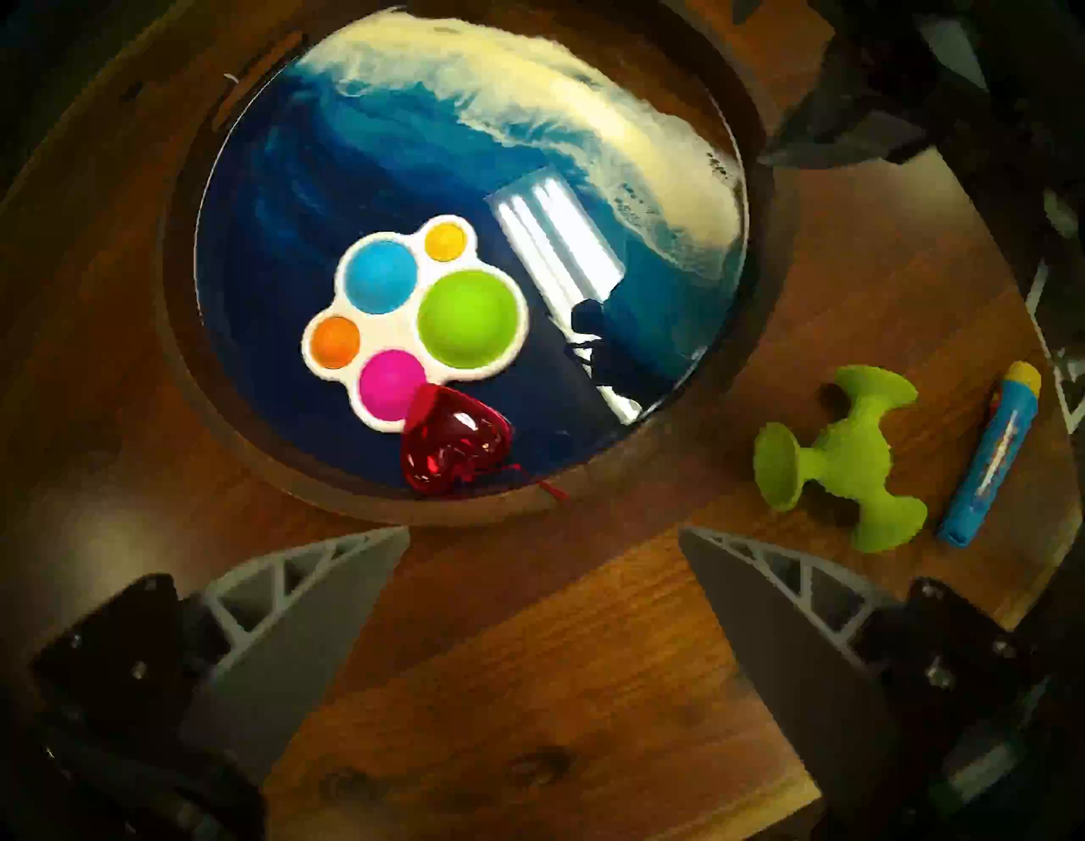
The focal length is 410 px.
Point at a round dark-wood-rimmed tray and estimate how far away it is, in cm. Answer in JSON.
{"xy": [271, 385], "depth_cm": 25.5}
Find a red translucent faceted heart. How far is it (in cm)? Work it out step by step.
Pixel: (452, 441)
Edge pixels: (402, 433), (505, 458)
Apparent size = sqrt((505 - 402)^2 + (458 - 433)^2) = 106 px
Physical size ≈ 6.0 cm
Distance = focal length * physical size / apparent size = 410 * 6.0 / 106 = 23.2 cm
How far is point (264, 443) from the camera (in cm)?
23.2
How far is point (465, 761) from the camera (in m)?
0.249
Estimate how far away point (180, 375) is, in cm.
22.6
